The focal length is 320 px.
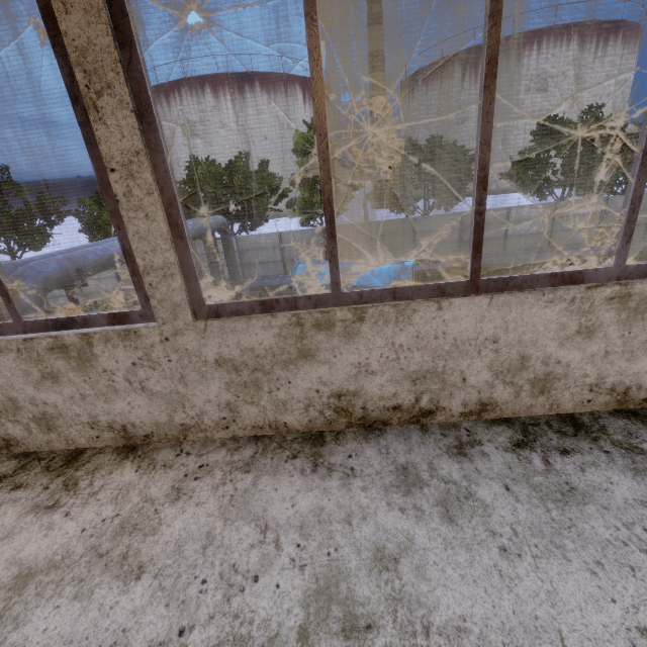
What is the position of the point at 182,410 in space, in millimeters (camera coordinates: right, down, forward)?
(-867, 537, 1988)

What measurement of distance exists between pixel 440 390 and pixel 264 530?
1.18 metres

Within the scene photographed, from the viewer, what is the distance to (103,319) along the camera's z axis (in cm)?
179

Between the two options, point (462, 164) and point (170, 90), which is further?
point (170, 90)

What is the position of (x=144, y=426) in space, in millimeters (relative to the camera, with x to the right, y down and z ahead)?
(-1131, 647, 2039)

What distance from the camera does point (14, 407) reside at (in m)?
2.00

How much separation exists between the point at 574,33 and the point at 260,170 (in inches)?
3216

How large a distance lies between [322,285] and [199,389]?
13.3 metres

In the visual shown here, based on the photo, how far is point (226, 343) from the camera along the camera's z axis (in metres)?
1.80

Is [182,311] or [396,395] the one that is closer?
[182,311]

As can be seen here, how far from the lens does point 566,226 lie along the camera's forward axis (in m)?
20.6

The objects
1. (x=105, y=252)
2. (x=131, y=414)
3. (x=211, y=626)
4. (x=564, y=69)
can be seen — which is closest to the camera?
(x=211, y=626)

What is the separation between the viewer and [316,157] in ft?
80.1

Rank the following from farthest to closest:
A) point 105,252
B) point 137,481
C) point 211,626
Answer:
point 105,252, point 137,481, point 211,626

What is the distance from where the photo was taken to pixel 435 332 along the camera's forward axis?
5.75 feet

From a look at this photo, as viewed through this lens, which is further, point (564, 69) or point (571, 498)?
point (564, 69)

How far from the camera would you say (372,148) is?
236 ft

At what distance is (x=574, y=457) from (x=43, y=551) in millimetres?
2597

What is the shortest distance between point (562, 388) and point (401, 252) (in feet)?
67.4

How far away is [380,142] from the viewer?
70750 millimetres

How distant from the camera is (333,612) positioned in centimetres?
116

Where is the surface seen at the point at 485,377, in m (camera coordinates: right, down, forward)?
(0.93, 0.31, 1.86)

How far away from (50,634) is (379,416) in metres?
1.66
